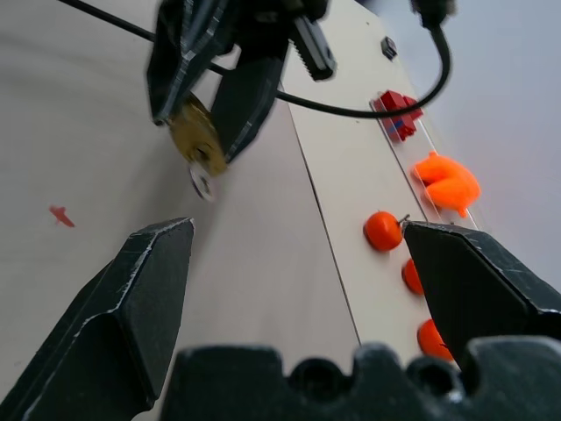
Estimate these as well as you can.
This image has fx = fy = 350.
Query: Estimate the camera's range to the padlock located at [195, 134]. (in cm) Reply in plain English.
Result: Approximately 10.9 centimeters.
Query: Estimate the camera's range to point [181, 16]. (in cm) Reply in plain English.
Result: Approximately 10.1 centimeters.
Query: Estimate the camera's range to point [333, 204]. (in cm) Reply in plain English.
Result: Approximately 36.6 centimeters.
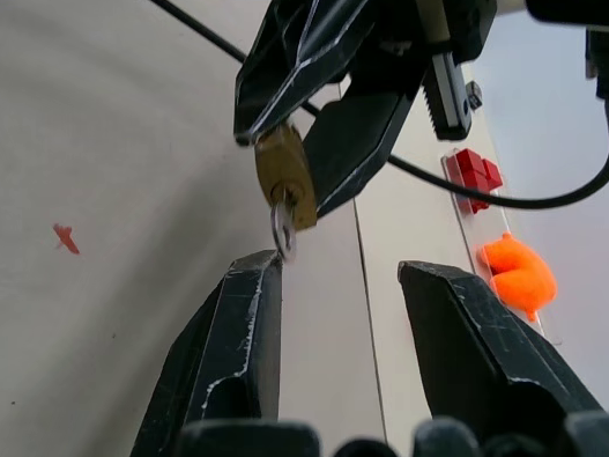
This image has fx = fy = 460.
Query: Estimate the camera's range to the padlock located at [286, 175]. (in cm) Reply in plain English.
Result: Approximately 10.3 centimeters.
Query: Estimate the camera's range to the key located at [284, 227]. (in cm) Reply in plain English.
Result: Approximately 10.9 centimeters.
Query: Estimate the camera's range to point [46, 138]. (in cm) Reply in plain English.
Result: Approximately 21.9 centimeters.
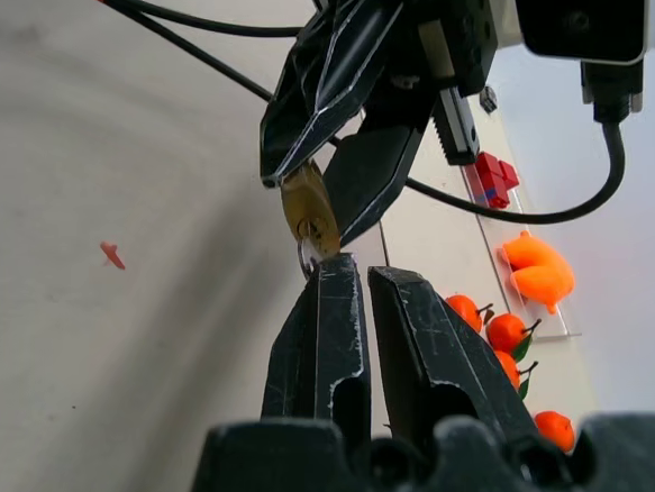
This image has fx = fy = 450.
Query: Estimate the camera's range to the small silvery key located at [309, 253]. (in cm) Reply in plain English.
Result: Approximately 12.0 centimeters.
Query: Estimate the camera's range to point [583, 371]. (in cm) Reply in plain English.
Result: Approximately 54.5 centimeters.
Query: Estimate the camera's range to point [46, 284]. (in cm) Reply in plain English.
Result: Approximately 19.6 centimeters.
